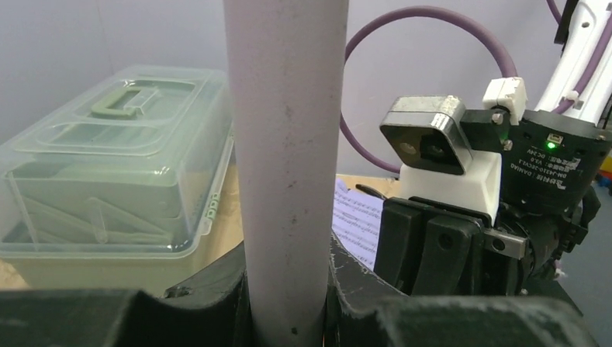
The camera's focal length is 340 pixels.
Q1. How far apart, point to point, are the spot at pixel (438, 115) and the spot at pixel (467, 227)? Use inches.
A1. 2.3 inches

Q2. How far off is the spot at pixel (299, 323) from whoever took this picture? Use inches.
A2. 3.2 inches

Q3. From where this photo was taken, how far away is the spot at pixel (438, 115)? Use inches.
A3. 6.7 inches

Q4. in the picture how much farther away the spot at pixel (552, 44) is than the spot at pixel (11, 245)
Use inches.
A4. 11.9 inches

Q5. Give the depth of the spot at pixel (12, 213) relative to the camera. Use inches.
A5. 13.6 inches

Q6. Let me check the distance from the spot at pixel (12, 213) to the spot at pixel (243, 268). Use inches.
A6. 15.0 inches

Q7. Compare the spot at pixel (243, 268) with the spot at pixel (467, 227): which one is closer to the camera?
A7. the spot at pixel (243, 268)

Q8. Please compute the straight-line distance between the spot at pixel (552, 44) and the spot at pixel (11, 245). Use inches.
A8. 36.5 inches

